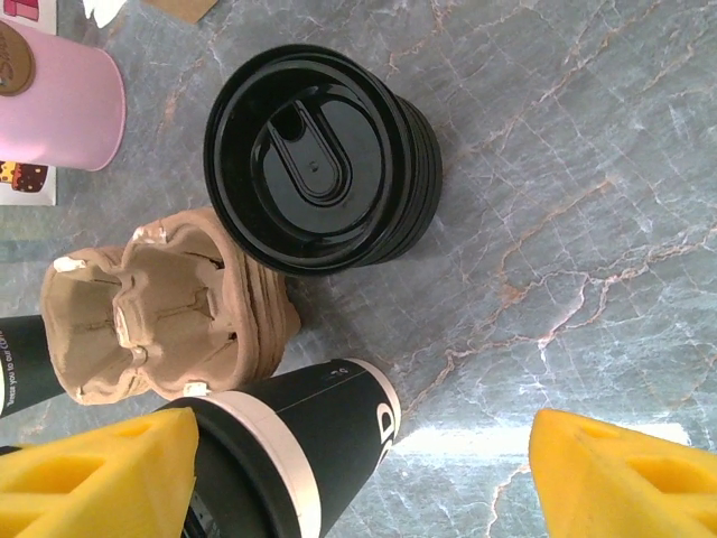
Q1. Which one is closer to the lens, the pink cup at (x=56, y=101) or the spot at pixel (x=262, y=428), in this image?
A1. The spot at pixel (x=262, y=428).

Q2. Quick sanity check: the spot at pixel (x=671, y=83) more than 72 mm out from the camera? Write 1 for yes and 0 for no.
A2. 1

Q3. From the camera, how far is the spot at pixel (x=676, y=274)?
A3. 180 mm.

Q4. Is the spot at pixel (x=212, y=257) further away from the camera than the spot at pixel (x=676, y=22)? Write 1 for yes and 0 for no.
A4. 1

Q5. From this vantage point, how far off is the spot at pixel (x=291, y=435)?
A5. 168 mm.

